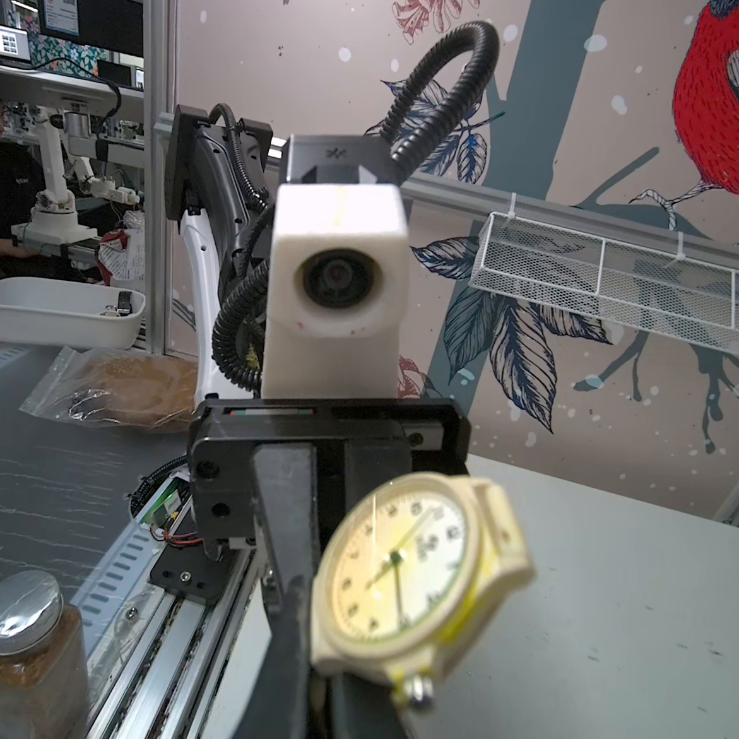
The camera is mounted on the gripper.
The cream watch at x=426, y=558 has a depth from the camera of 2.7 in.
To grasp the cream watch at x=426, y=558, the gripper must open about 1.5 in.
